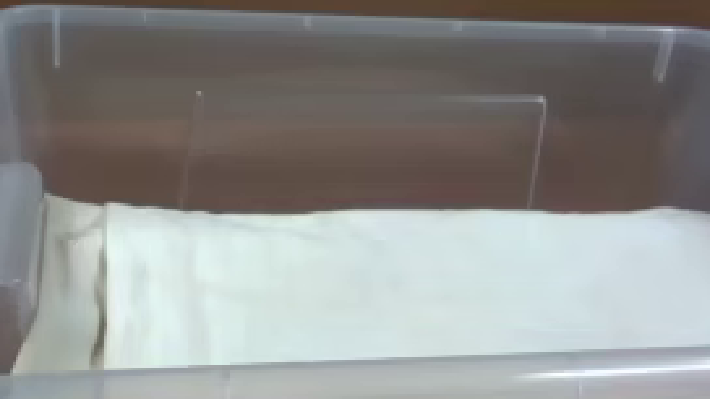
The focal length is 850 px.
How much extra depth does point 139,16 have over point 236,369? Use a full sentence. Taking point 236,369 as the reference, point 139,16 is farther away by 217 mm.
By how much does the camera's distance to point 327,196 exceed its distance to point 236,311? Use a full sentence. The depth of point 327,196 exceeds that of point 236,311 by 143 mm.
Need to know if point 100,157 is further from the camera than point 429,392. Yep
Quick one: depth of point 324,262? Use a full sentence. From the lens, point 324,262 is about 356 mm away.
